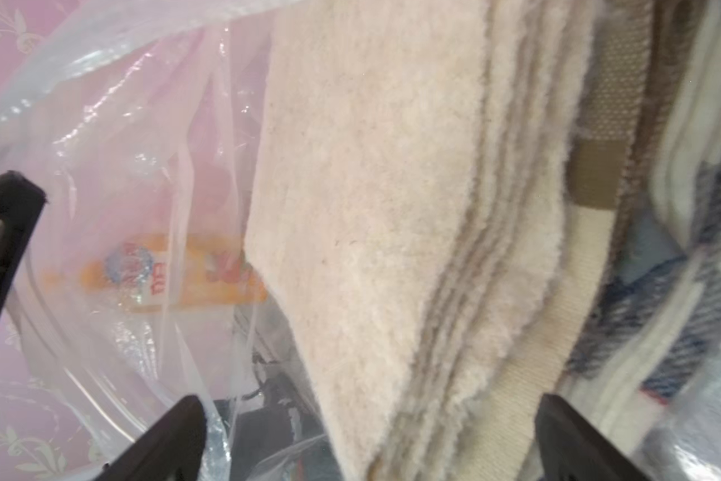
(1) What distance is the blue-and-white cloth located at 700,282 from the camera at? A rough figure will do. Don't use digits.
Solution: One hundred forty-seven millimetres.
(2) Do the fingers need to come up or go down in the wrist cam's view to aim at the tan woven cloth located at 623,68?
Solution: Up.
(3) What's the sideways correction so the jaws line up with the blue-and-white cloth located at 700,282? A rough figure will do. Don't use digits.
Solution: Right: one hundred thirty-one millimetres.
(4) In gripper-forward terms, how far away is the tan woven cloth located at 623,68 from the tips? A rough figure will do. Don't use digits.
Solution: Sixty-six millimetres.
